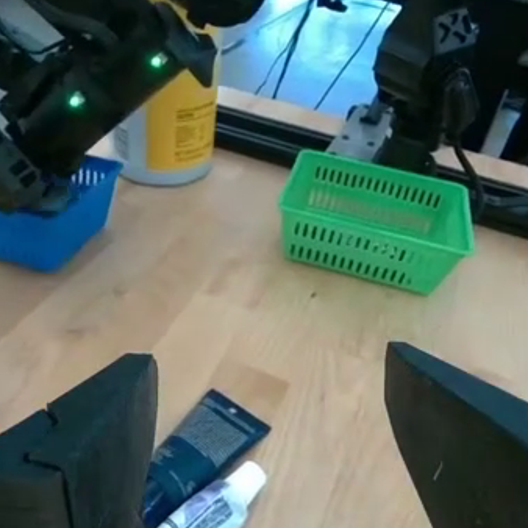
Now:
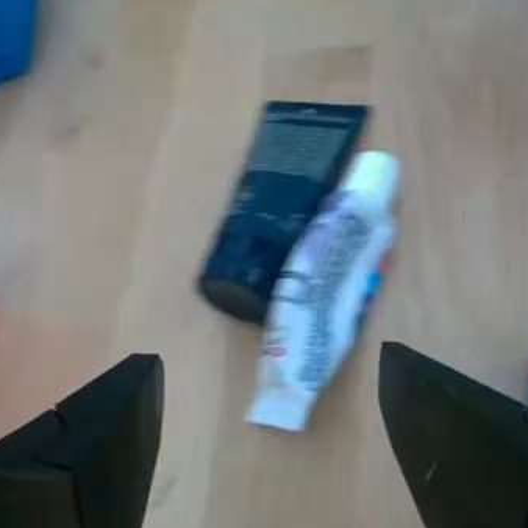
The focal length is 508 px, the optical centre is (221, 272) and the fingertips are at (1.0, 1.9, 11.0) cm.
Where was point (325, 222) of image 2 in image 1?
[205, 497]
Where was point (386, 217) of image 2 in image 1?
[242, 510]
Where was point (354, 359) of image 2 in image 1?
out of view
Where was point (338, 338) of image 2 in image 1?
out of view
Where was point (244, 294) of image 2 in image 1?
[139, 523]
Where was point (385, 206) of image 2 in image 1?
[244, 502]
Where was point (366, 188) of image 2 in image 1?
[239, 485]
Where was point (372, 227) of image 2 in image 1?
[230, 512]
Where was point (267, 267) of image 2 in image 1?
[157, 511]
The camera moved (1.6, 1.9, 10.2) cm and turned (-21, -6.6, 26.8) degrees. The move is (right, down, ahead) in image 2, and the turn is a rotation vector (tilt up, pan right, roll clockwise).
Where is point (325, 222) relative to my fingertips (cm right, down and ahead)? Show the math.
Same point in image 1: (205, 497)
Lens distortion: small
Without the rotation = (205, 497) rotated by (21, 6.6, -26.8) degrees = (316, 277)
Parallax in y = 277 - 222 = 55 px
Pixels from centre = 277 - 272 = 5 px
Depth = (focal length * move down - pixels from centre * move ahead) / parallax = (508 * 1.9 - 5 * 10.2) / 55 = (965.2 - 51) / 55 = 914.2 / 55 = 16.6 cm
Right of the camera = (x - centre x) * depth / focal length = (325 - 221) * 16.6 / 508 = 3.4 cm
Down from the camera = (y - centre y) * depth / focal length = (222 - 272) * 16.6 / 508 = -1.6 cm
From the fingertips = (right, down, depth) - fingertips = (3.4, -1.6, 16.6) - (1.0, 1.9, 11.0) = (2.4, -3.5, 5.6) cm
Between the fingers? no
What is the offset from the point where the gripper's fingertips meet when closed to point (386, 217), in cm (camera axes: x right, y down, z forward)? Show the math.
Same point in image 1: (242, 510)
Lens distortion: small
Without the rotation = (242, 510) rotated by (21, 6.6, -26.8) degrees = (353, 272)
Parallax in y = 272 - 217 = 55 px
Pixels from centre = 272 - 272 = 0 px
Depth = (focal length * move down - pixels from centre * move ahead) / parallax = (508 * 1.9 - 0 * 10.2) / 55 = (965.2 - 0) / 55 = 965.2 / 55 = 17.5 cm
Right of the camera = (x - centre x) * depth / focal length = (386 - 221) * 17.5 / 508 = 5.7 cm
Down from the camera = (y - centre y) * depth / focal length = (217 - 272) * 17.5 / 508 = -1.9 cm
From the fingertips = (right, down, depth) - fingertips = (5.7, -1.9, 17.5) - (1.0, 1.9, 11.0) = (4.7, -3.8, 6.5) cm
Between the fingers? no
